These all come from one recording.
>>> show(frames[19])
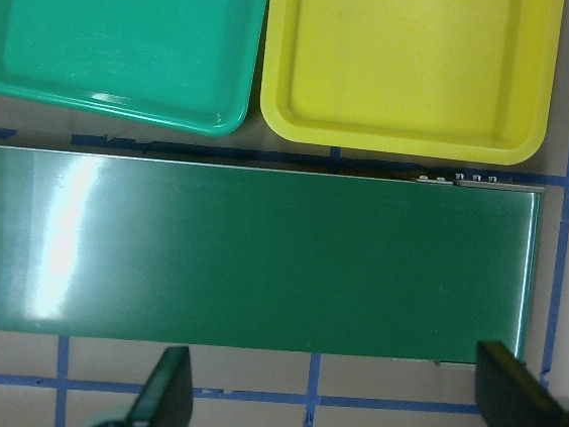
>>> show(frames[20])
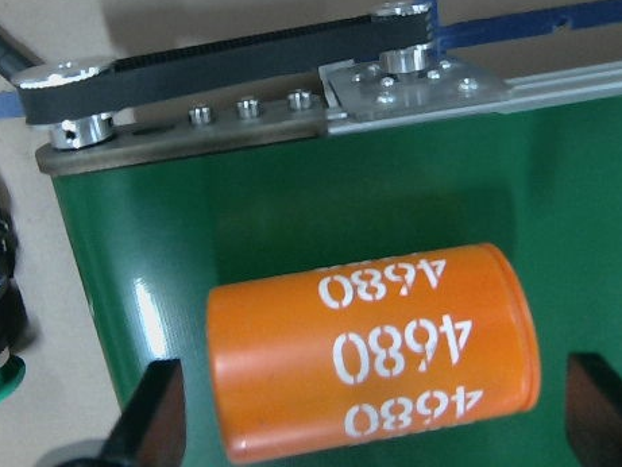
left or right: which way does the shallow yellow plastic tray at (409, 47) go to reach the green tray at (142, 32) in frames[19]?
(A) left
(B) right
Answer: (A)
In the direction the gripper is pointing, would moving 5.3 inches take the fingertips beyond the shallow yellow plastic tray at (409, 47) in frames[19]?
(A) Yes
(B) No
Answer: (B)
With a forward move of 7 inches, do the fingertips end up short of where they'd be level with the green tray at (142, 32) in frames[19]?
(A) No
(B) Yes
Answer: (B)
